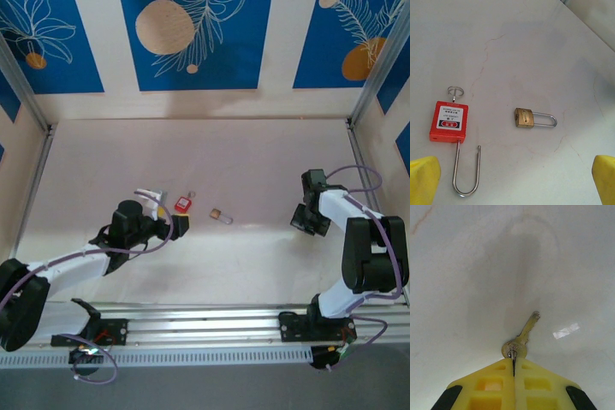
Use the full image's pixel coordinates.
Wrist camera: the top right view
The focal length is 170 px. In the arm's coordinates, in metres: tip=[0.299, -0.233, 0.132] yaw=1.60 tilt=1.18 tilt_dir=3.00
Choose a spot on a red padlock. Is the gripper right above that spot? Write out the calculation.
Red padlock: pixel (448, 121)
Spot straight below the gripper: (474, 200)
Error right in the image: about -0.046 m
Error up in the image: about 0.074 m
Image right, in the arm's axes = (cos(yaw), sin(yaw)) = (cos(1.60), sin(1.60)) = (-0.029, 1.000)
Image up, in the arm's axes = (-sin(yaw), cos(yaw)) = (-1.000, -0.029)
Move = error right * image right + error up * image up = -0.046 * (-0.029, 1.000) + 0.074 * (-1.000, -0.029) = (-0.073, -0.048) m
Goal = tip + move = (0.299, -0.233) + (-0.073, -0.048) = (0.226, -0.281) m
Length of the move = sqrt((-0.073)^2 + (-0.048)^2) = 0.087 m
Lined up (within 0.02 m)? 0.087 >= 0.02, so no
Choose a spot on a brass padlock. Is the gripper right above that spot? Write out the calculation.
Brass padlock: pixel (525, 118)
Spot straight below the gripper: (474, 200)
Error right in the image: about 0.058 m
Error up in the image: about 0.109 m
Image right, in the arm's axes = (cos(yaw), sin(yaw)) = (cos(1.60), sin(1.60)) = (-0.029, 1.000)
Image up, in the arm's axes = (-sin(yaw), cos(yaw)) = (-1.000, -0.029)
Move = error right * image right + error up * image up = 0.058 * (-0.029, 1.000) + 0.109 * (-1.000, -0.029) = (-0.111, 0.055) m
Goal = tip + move = (0.299, -0.233) + (-0.111, 0.055) = (0.188, -0.178) m
Length of the move = sqrt((-0.111)^2 + 0.055^2) = 0.124 m
Lined up (within 0.02 m)? 0.124 >= 0.02, so no
